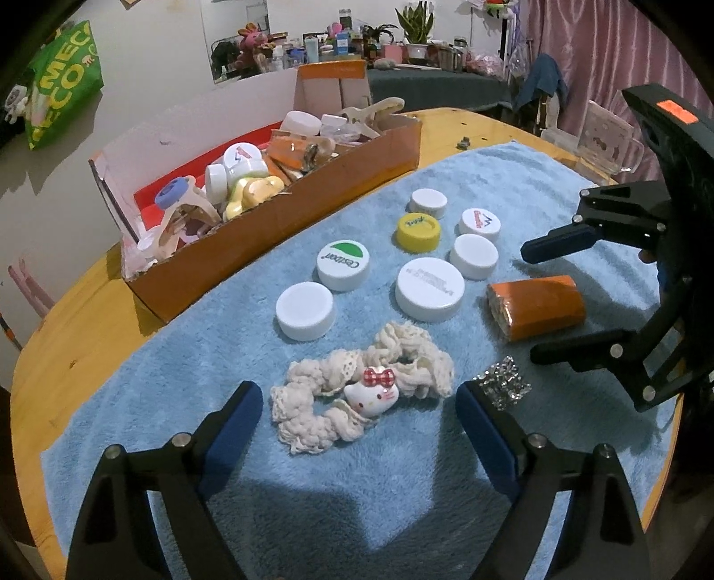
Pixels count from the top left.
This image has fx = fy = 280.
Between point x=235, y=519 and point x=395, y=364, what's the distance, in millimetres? 101 millimetres
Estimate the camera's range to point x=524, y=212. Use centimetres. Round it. 20 centimetres
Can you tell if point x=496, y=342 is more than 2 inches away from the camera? yes
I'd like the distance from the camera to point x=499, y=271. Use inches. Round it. 6 inches
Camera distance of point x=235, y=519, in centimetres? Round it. 9 centimetres
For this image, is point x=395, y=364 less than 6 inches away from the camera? yes
